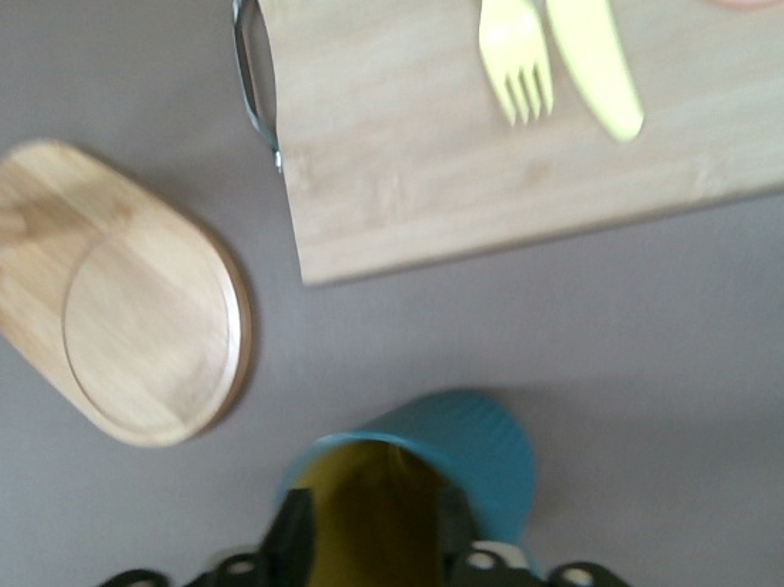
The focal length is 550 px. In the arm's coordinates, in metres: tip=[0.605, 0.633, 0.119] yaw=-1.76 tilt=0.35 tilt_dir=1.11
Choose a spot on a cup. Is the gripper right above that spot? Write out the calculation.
Cup: pixel (374, 477)
Where the gripper would land: (462, 430)
Gap right in the picture ~ -0.029 m
Gap up in the picture ~ -0.013 m
Picture right, in the arm's axes = (cos(yaw), sin(yaw)) = (cos(-1.76), sin(-1.76)) = (-0.188, -0.982)
Picture up, in the arm's axes = (-sin(yaw), cos(yaw)) = (0.982, -0.188)
Move = gap right * picture right + gap up * picture up = -0.029 * (-0.188, -0.982) + (-0.013) * (0.982, -0.188) = (-0.007, 0.031) m
Target = tip + move = (0.605, 0.633) + (-0.007, 0.031) = (0.598, 0.664) m
Distance to move = sqrt((-0.007)**2 + 0.031**2) = 0.032 m
Lined up (within 0.02 m)? 0.032 >= 0.02, so no
